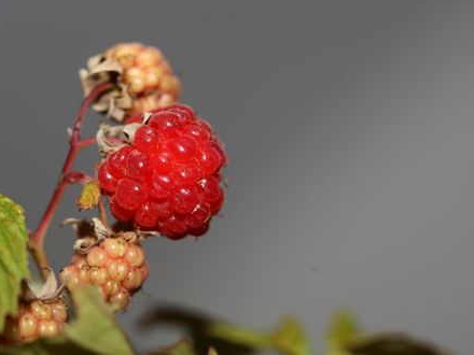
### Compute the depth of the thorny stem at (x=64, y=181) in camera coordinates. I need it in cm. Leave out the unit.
17.4

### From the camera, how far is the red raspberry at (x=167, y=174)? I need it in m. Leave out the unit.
0.171

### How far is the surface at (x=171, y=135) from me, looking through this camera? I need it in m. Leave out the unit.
0.172

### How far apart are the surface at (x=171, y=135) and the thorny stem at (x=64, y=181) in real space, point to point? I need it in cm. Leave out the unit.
1.6

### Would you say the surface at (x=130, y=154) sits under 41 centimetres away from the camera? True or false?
true

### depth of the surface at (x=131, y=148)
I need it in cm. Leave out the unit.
17.2

